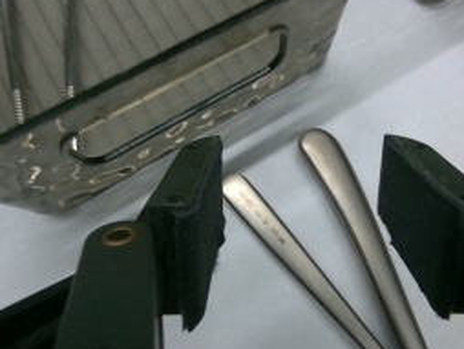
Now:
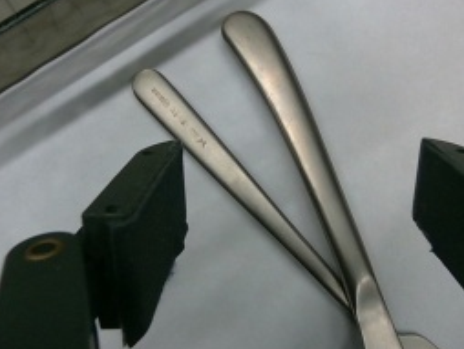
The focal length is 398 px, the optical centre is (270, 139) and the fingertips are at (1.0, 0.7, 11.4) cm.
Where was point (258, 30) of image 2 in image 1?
[329, 145]
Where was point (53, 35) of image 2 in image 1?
[162, 144]
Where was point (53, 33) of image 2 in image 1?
[165, 143]
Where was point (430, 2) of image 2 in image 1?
out of view
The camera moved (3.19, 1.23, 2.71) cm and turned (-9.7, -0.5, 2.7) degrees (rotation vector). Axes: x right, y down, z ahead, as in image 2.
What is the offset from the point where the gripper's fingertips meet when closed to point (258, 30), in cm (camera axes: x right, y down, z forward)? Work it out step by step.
Same point in image 1: (329, 145)
Lens distortion: small
Without the rotation = (329, 145) rotated by (9.7, 0.5, -2.7) degrees = (332, 74)
Shift in x = 332 - 258 = 74 px
Pixels from centre = 332 - 270 = 62 px
Depth = (focal length * move right - pixels from centre * move ahead) / shift = (398 * 3.19 - 62 * 2.71) / 74 = (1269.62 - 168.02) / 74 = 1101.6 / 74 = 14.9 cm
Right of the camera = (x - centre x) * depth / focal length = (258 - 270) * 14.9 / 398 = -0.4 cm
Down from the camera = (y - centre y) * depth / focal length = (30 - 139) * 14.9 / 398 = -4.1 cm
From the fingertips = (right, down, depth) - fingertips = (-0.4, -4.1, 14.9) - (1.0, 0.7, 11.4) = (-1.4, -4.8, 3.5) cm
Would closing now pinch that exact spot? no
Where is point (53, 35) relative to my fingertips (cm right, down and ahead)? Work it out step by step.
Same point in image 1: (162, 144)
Lens distortion: small
Without the rotation = (162, 144) rotated by (9.7, 0.5, -2.7) degrees = (163, 81)
Shift in x = 163 - 53 = 110 px
Pixels from centre = 163 - 270 = -107 px
Depth = (focal length * move right - pixels from centre * move ahead) / shift = (398 * 3.19 - (-107) * 2.71) / 110 = (1269.62 - (-289.97)) / 110 = 1559.59 / 110 = 14.2 cm
Right of the camera = (x - centre x) * depth / focal length = (53 - 270) * 14.2 / 398 = -7.7 cm
Down from the camera = (y - centre y) * depth / focal length = (35 - 139) * 14.2 / 398 = -3.7 cm
From the fingertips = (right, down, depth) - fingertips = (-7.7, -3.7, 14.2) - (1.0, 0.7, 11.4) = (-8.7, -4.4, 2.8) cm
Would closing now pinch that exact spot? no
